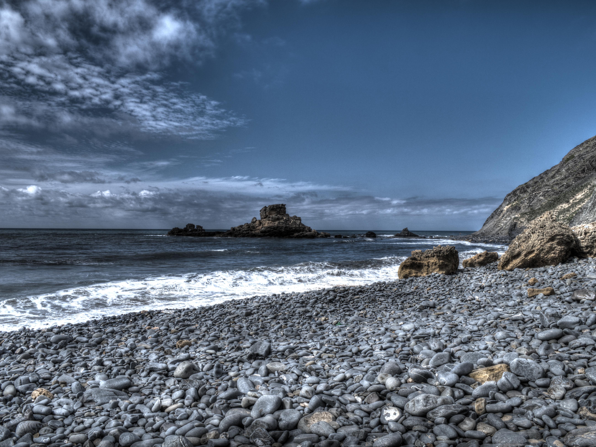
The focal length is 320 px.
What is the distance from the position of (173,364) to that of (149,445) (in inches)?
75.3

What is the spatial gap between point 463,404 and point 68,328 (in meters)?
7.75

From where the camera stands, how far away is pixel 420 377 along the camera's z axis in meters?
3.93

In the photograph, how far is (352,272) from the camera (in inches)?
680

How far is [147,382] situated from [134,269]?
15.2 m

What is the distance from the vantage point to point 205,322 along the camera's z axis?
7.23 meters

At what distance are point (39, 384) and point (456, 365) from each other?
5604 millimetres

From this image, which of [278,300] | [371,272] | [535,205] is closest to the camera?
[278,300]

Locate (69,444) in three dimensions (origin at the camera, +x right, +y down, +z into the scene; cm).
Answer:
(-225, 218, 312)

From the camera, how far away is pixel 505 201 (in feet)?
226

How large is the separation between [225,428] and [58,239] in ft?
184

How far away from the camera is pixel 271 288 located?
13320 mm

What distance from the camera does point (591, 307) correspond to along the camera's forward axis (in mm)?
5708

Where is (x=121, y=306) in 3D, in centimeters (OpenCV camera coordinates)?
(-543, 257, 980)

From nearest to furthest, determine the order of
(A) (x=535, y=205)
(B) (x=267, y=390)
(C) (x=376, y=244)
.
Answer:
1. (B) (x=267, y=390)
2. (C) (x=376, y=244)
3. (A) (x=535, y=205)

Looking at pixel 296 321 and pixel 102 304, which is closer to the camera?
pixel 296 321

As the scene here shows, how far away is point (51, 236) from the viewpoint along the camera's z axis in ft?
193

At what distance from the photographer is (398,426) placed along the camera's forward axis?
3.11 m

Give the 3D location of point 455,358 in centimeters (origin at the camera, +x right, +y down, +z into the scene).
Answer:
(214, 184, 448)

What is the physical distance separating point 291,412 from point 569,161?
72.6 meters

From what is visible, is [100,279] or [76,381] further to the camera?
[100,279]

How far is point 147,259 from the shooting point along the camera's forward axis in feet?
78.8

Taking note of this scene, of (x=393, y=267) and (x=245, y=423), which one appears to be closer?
(x=245, y=423)
